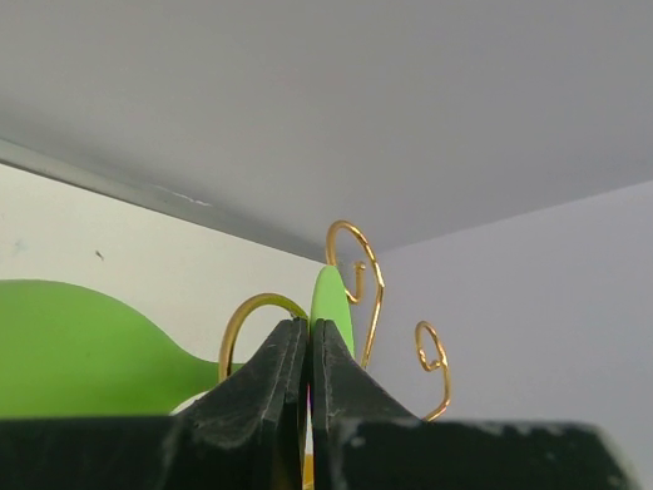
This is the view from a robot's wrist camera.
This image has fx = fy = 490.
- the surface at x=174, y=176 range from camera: 609 mm
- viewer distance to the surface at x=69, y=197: 506 mm
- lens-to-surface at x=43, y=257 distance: 460 mm
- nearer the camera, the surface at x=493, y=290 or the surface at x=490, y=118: The surface at x=490, y=118
